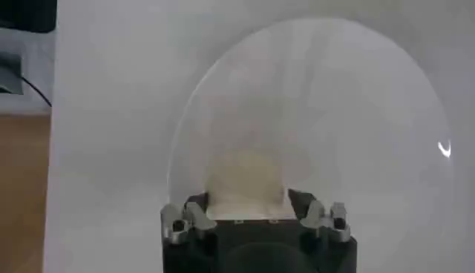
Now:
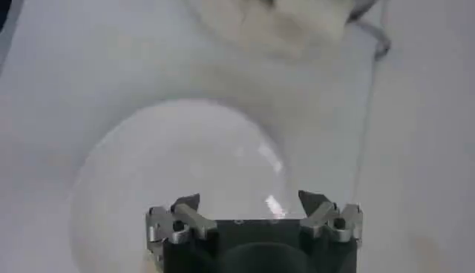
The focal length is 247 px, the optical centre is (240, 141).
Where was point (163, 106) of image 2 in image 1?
[267, 35]
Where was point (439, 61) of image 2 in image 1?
out of view
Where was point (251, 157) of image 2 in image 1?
[394, 96]
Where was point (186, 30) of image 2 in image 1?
out of view
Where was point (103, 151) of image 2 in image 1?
[198, 111]
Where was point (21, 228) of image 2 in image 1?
[120, 222]
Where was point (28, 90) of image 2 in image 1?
[93, 41]
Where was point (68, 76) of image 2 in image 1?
[136, 15]
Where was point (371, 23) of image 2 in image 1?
out of view
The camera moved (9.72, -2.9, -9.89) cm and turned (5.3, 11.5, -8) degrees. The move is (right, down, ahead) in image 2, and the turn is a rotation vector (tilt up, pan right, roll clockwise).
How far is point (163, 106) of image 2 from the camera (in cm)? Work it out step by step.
In image 1: (267, 35)
Lens distortion: small
Without the rotation = (267, 35) rotated by (-5.3, -11.5, 8) degrees = (230, 63)
Shift in x = 230 - 163 = 67 px
Pixels from centre = 230 - 240 = -10 px
Depth = (focal length * move right - pixels from centre * move ahead) / shift = (247 * 9.72 - (-10) * (-9.89)) / 67 = (2400.84 - 98.9) / 67 = 2301.94 / 67 = 34.4 cm
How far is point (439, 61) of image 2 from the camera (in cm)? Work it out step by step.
In image 1: out of view, so can't triangulate
Depth: about 50.4 cm
